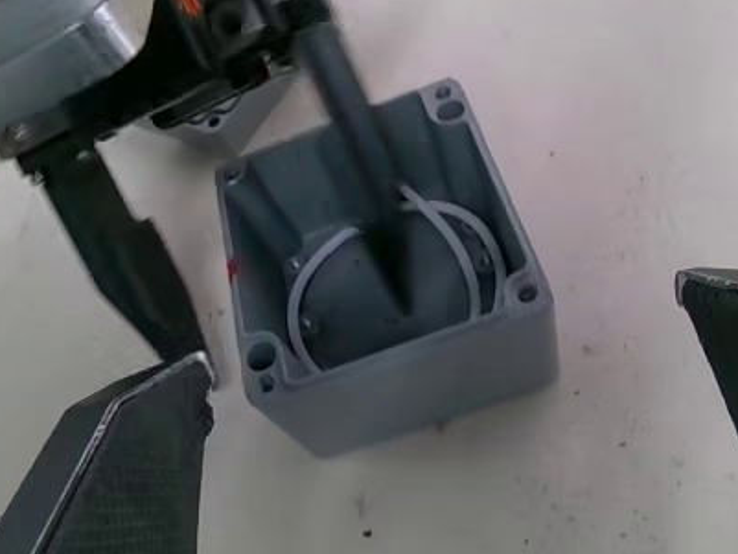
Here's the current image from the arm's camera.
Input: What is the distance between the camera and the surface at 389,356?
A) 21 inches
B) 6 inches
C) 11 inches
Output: B
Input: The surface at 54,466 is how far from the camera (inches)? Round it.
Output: 3 inches
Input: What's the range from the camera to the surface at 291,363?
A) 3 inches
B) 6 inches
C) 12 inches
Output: B
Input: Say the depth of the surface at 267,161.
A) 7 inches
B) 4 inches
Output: A
